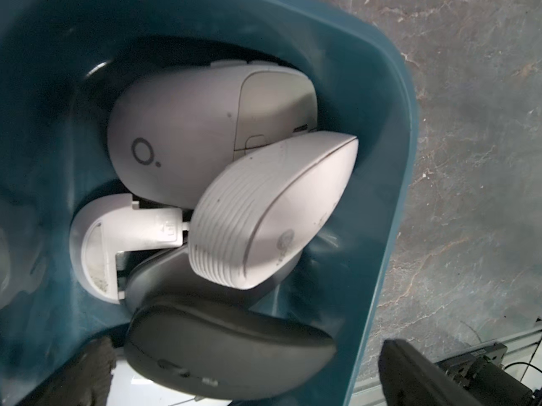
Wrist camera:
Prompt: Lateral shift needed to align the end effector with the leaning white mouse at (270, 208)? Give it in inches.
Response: right: 0.4 in

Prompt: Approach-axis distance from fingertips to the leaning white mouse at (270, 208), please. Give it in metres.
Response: 0.028 m

